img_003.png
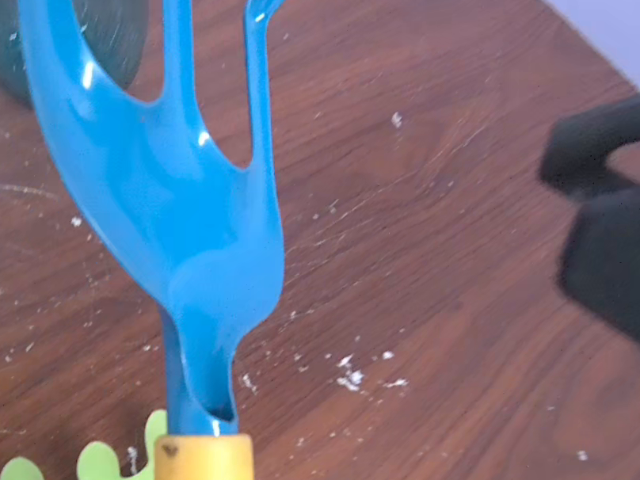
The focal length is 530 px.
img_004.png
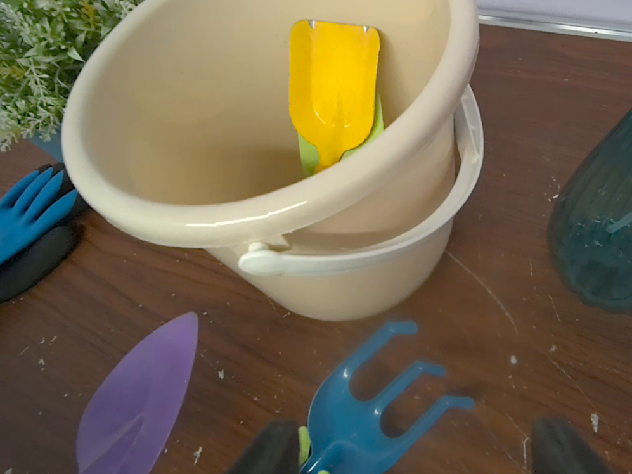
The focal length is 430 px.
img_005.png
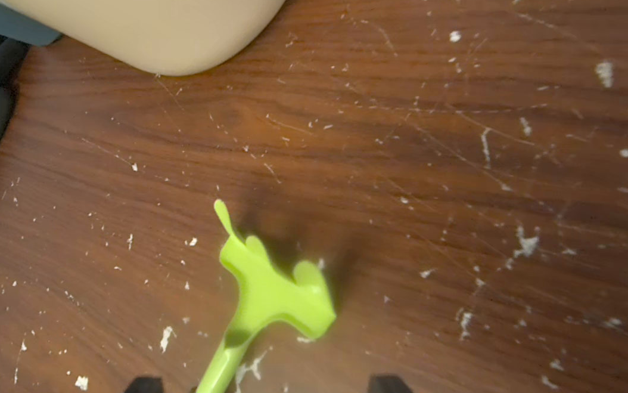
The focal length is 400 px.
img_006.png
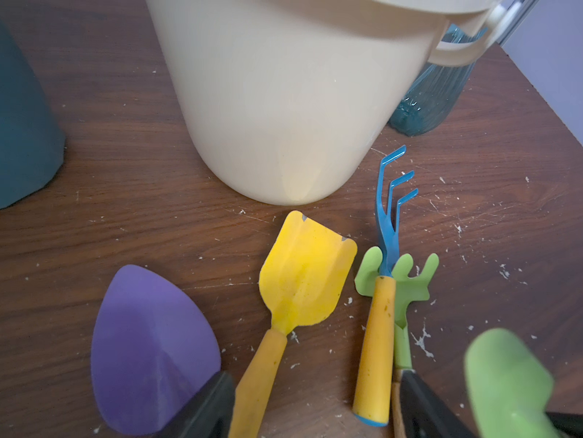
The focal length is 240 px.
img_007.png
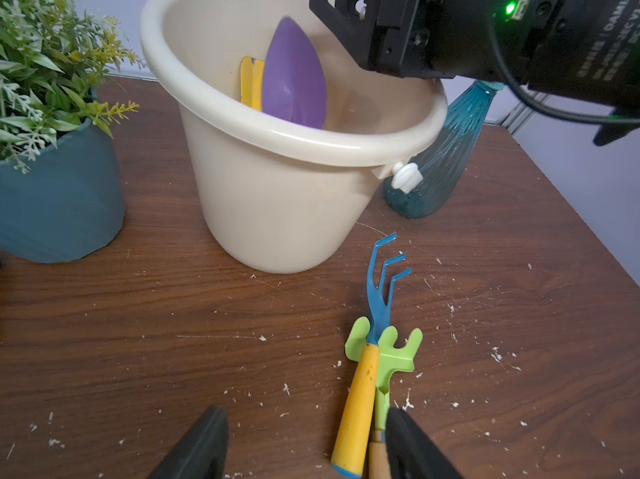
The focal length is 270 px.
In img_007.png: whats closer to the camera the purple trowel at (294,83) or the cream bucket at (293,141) cream bucket
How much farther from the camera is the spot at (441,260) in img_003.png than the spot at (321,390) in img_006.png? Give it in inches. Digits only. 6.2
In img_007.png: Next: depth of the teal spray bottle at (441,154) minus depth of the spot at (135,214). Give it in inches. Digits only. 2.6
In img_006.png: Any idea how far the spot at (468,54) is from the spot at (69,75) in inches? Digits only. 13.8
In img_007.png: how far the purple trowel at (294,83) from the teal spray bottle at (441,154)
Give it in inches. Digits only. 8.0
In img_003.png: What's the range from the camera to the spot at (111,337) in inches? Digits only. 9.1
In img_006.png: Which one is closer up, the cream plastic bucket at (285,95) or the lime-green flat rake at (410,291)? cream plastic bucket
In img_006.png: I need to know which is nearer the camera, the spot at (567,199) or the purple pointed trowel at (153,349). purple pointed trowel at (153,349)
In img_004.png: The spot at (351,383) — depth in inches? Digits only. 12.5
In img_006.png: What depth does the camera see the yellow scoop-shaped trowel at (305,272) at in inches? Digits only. 8.2
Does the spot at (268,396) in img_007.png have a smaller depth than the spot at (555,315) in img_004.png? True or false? True
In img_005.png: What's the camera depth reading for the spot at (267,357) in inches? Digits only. 8.1
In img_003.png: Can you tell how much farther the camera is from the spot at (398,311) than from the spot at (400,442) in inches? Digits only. 1.6
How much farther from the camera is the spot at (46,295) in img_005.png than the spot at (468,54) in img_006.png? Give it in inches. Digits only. 6.1
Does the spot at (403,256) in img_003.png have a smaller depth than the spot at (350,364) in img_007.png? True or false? False
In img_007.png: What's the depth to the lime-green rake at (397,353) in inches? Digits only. 10.7
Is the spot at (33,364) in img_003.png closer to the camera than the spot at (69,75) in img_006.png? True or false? True
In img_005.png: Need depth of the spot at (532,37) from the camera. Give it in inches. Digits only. 7.3
